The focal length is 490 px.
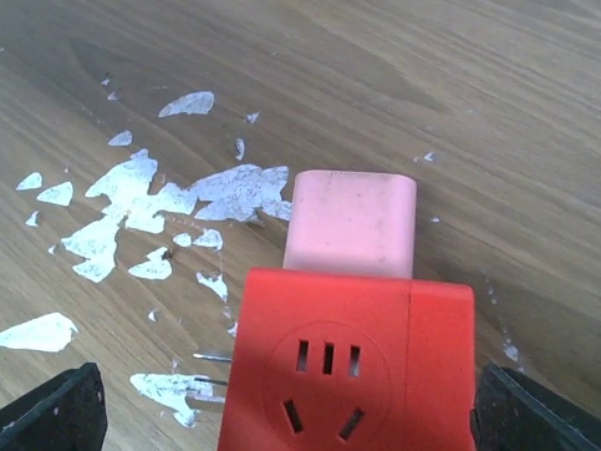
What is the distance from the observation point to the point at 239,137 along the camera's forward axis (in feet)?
0.718

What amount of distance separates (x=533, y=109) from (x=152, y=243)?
0.557ft

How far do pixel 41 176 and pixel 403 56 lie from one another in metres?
0.177

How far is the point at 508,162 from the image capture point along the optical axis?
0.198 metres

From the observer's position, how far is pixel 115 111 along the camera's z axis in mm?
234

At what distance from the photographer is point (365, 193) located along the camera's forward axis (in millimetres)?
161

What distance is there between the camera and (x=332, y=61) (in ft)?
0.752

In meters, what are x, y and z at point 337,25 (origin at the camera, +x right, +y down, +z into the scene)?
(0.018, -0.097, 0.238)

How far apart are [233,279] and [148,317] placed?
0.120 feet

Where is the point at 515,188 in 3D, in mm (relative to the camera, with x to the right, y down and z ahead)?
(85, -14, 193)

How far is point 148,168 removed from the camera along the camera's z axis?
21.8 centimetres

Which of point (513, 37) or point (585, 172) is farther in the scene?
point (513, 37)

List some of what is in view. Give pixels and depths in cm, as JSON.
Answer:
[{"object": "red cube plug adapter", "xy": [342, 401], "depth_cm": 11.4}, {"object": "pink block", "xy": [351, 226], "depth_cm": 15.7}]

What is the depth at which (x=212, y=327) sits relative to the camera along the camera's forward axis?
0.611 ft

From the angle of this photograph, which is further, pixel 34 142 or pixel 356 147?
pixel 34 142

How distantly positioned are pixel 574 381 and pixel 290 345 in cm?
10.6

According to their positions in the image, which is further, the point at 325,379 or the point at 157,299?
the point at 157,299

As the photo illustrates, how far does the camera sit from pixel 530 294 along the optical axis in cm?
17.7
